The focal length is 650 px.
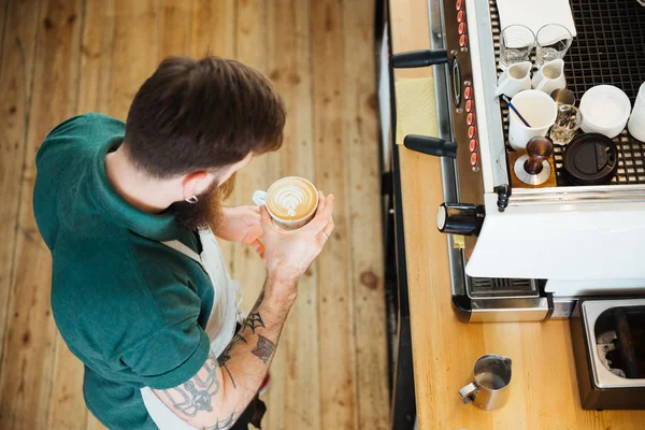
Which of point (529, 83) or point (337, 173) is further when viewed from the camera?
point (337, 173)

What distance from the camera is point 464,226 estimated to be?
1282 mm

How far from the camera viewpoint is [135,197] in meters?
1.22

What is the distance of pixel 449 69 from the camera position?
165 centimetres

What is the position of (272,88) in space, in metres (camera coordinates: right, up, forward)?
(-0.09, 0.24, 1.21)

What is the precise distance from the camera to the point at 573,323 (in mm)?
1563

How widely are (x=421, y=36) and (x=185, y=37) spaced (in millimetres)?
1420

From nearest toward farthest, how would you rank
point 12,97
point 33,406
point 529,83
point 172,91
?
point 172,91 → point 529,83 → point 33,406 → point 12,97

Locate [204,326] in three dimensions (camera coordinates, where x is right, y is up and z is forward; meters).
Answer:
(-0.27, -0.26, 1.51)

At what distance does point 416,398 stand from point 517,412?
0.24 metres

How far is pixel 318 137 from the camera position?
9.35 feet

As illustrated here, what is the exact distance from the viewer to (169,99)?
3.61ft

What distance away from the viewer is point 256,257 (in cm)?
267

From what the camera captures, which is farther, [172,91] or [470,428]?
[470,428]

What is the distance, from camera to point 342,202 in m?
2.73

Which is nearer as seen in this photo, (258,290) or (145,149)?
(145,149)

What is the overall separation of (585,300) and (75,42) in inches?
102

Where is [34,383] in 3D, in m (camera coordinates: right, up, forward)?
(-1.11, -0.65, 2.50)

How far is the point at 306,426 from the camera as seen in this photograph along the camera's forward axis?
2.40 meters

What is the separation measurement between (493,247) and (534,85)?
0.35 m

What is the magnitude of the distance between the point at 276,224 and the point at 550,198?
618mm

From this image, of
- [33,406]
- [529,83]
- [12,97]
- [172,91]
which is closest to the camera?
[172,91]

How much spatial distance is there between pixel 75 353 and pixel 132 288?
26 cm
